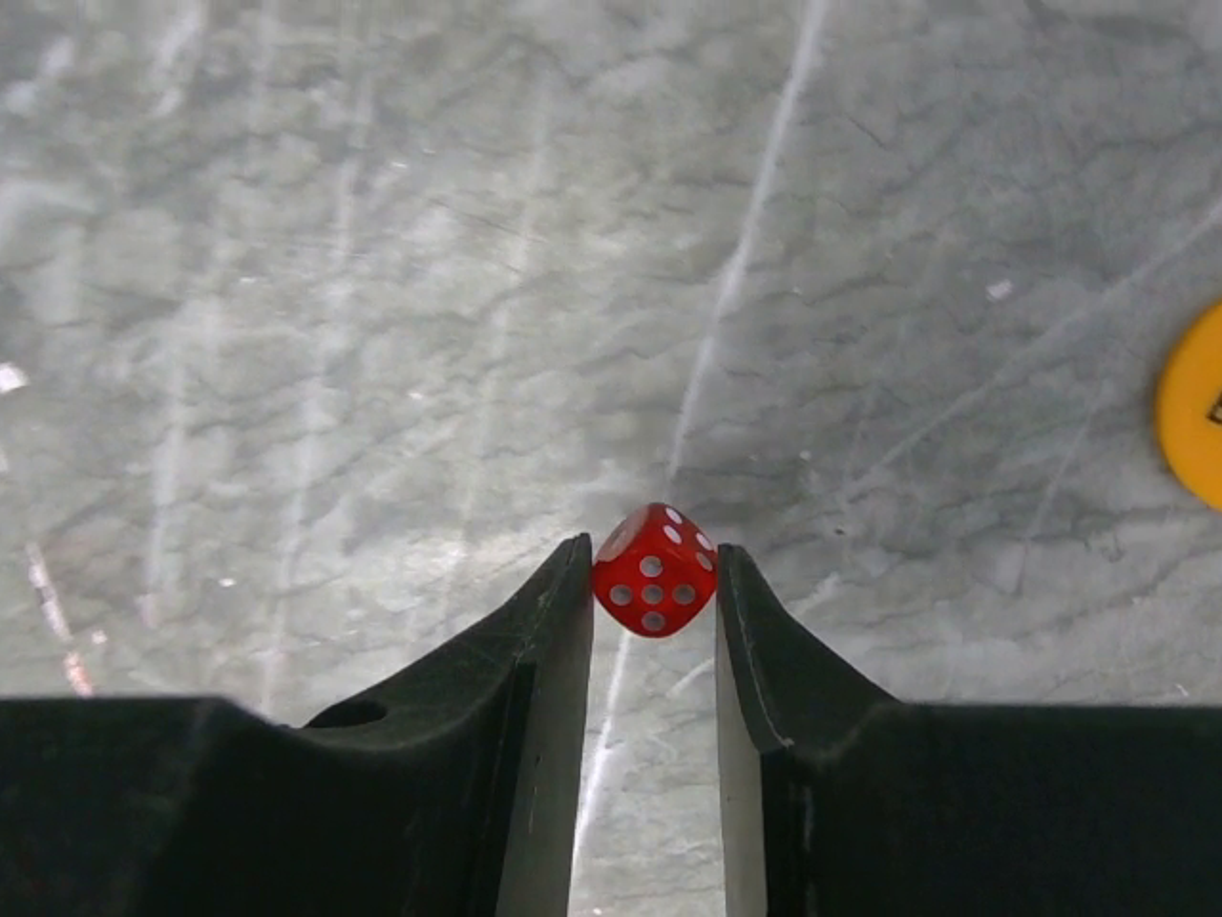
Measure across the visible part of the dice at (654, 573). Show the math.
Actual size ≈ 2.1 cm
Opposite edges: (616, 617), (695, 526)
Size in the image = √((695 - 616)² + (617 - 526)²) = 121 px
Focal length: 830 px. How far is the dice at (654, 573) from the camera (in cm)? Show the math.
Distance from the camera = focal length · actual size / size in the image = 830 · 2.1 / 121 = 14.4 cm
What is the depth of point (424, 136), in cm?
15.3
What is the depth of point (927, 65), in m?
0.14
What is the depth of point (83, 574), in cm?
18.4
